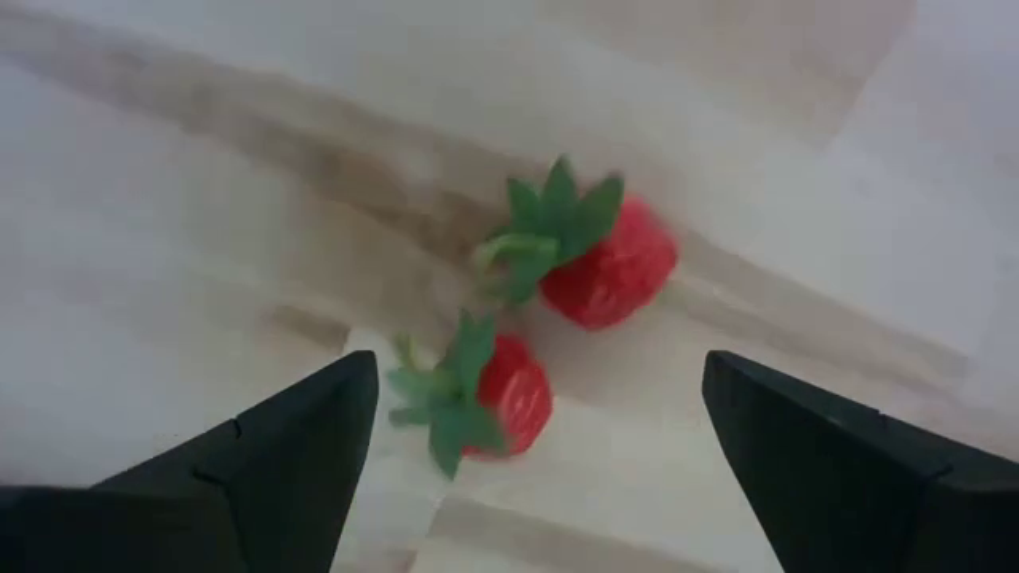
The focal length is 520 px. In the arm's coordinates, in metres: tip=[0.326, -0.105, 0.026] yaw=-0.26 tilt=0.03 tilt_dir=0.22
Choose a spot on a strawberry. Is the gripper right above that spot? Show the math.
Strawberry: pixel (585, 247)
Going straight down, the gripper lands at: (543, 310)
Gap right in the image ≈ 0.005 m
Gap up in the image ≈ 0.026 m
Image right, in the arm's axes = (cos(yaw), sin(yaw)) = (cos(-0.26), sin(-0.26)) = (0.966, -0.257)
Image up, in the arm's axes = (-sin(yaw), cos(yaw)) = (0.257, 0.966)
Move = gap right × image right + gap up × image up = 0.005 × (0.966, -0.257) + 0.026 × (0.257, 0.966) = (0.012, 0.024) m
Goal = tip + move = (0.326, -0.105) + (0.012, 0.024) = (0.338, -0.081) m
Length of the move = √(0.012² + 0.024²) = 0.027 m
Lined up (within 0.02 m)? 0.027 ≥ 0.02, so no
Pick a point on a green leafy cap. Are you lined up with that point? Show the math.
Green leafy cap: pixel (561, 223)
Going straight down, the gripper lands at: (543, 310)
Gap right in the image ≈ 0.001 m
Gap up in the image ≈ 0.029 m
Image right, in the arm's axes = (cos(yaw), sin(yaw)) = (cos(-0.26), sin(-0.26)) = (0.966, -0.257)
Image up, in the arm's axes = (-sin(yaw), cos(yaw)) = (0.257, 0.966)
Move = gap right × image right + gap up × image up = 0.001 × (0.966, -0.257) + 0.029 × (0.257, 0.966) = (0.008, 0.028) m
Goal = tip + move = (0.326, -0.105) + (0.008, 0.028) = (0.334, -0.077) m
Length of the move = √(0.008² + 0.028²) = 0.029 m
Lined up (within 0.02 m)? 0.029 ≥ 0.02, so no
